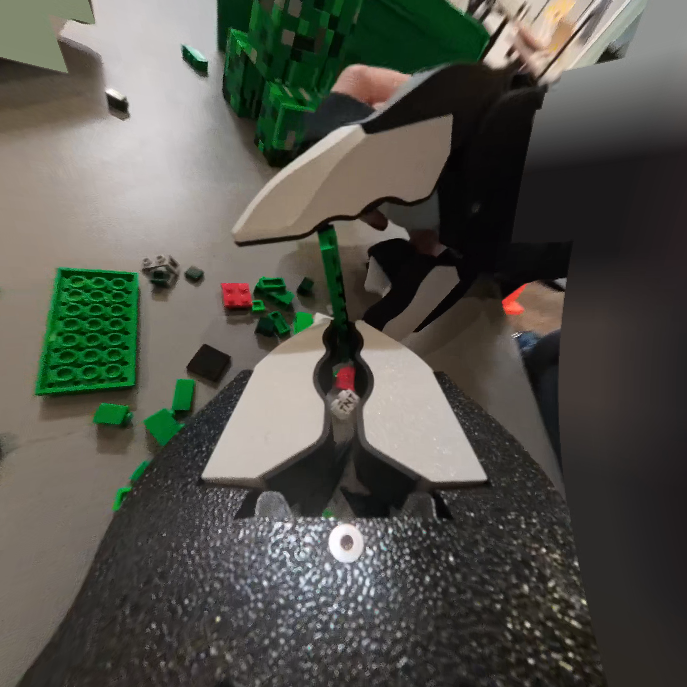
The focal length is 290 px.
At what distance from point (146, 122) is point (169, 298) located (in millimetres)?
159

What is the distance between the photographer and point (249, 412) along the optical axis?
0.08 meters

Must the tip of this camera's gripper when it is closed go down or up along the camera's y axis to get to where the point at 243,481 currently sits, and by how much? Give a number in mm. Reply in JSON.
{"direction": "down", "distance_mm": 40}

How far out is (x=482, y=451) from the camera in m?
0.07

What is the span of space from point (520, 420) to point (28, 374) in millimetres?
315

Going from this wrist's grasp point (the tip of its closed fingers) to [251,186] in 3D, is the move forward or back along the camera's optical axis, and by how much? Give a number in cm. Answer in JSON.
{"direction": "forward", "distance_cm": 9.2}

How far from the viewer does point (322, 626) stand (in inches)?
1.61

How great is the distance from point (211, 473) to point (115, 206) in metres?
0.19

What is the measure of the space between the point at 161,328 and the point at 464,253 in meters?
0.17

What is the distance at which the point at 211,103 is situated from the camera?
0.26 metres

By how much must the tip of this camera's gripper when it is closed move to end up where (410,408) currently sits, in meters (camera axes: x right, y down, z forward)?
(0.019, 0.028, -0.062)

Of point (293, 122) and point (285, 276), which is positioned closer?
point (285, 276)

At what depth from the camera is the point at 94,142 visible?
189 mm

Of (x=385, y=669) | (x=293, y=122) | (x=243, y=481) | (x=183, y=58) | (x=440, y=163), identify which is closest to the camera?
(x=385, y=669)

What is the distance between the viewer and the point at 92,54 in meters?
0.22

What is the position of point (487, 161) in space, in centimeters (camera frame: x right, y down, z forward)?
(6.3, -8.0, 12.6)

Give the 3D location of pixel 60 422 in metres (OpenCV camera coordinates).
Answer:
(-0.117, 0.032, 0.119)

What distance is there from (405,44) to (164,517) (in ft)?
1.49

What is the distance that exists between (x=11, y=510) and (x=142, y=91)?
0.959ft

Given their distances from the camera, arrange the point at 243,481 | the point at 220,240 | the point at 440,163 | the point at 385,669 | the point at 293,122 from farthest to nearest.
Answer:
the point at 293,122 → the point at 220,240 → the point at 440,163 → the point at 243,481 → the point at 385,669

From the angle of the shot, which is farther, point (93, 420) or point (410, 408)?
point (93, 420)

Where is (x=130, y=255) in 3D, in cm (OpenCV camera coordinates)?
(-12.2, -5.0, 16.5)

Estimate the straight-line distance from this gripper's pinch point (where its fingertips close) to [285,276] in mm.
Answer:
85

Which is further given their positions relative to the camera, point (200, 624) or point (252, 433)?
point (252, 433)

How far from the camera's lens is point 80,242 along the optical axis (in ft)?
0.51

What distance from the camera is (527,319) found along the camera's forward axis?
1828mm

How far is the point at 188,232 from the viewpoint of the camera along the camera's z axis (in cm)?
18.9
